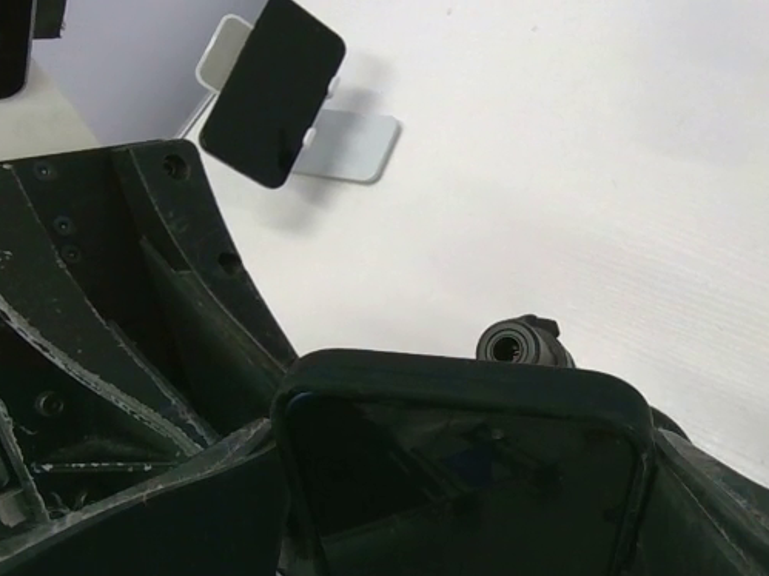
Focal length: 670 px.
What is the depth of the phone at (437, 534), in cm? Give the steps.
True span ≈ 6.9 cm
Edges: (296, 525), (636, 549)
Span in the image = √((636 − 296)² + (549 − 525)²) = 341 px
Distance from the camera = focal length × true span ÷ span in the image = 670 × 6.9 ÷ 341 = 13.6 cm
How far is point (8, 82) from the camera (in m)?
0.18
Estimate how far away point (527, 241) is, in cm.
49.9
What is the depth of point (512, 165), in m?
0.53
